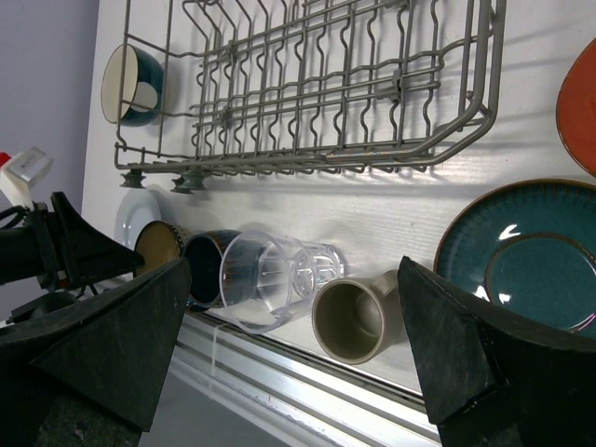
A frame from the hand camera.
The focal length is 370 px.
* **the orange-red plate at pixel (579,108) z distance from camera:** 23 cm
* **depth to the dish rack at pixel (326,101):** 36 cm
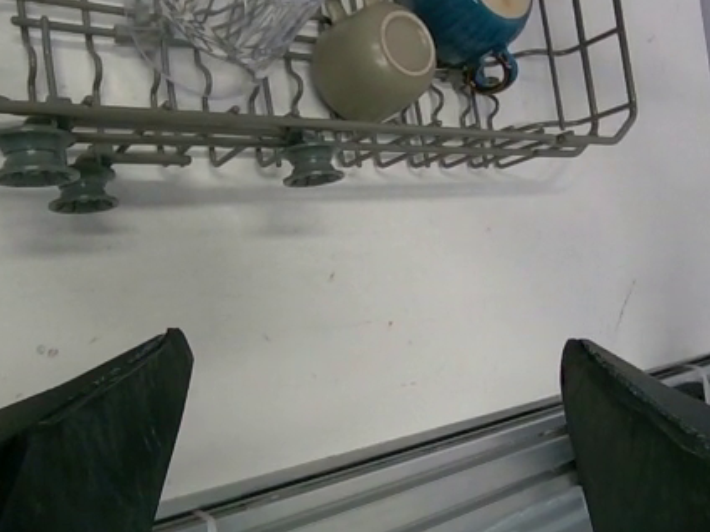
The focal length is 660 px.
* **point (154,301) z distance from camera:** 35 cm
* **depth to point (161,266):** 35 cm
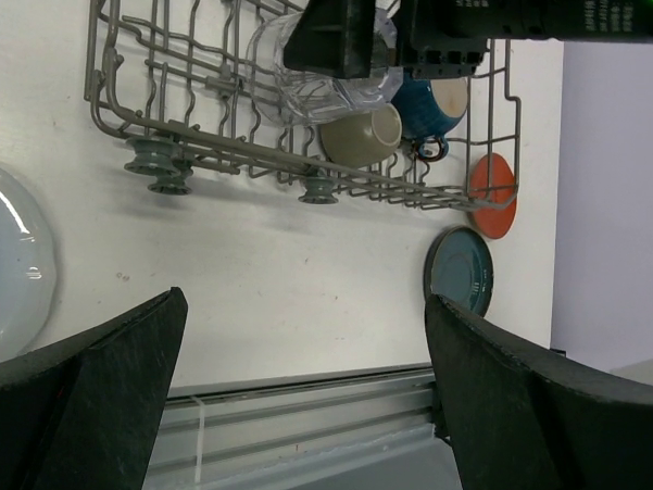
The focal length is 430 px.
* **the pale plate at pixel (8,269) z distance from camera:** 25 cm
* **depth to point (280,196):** 39 cm
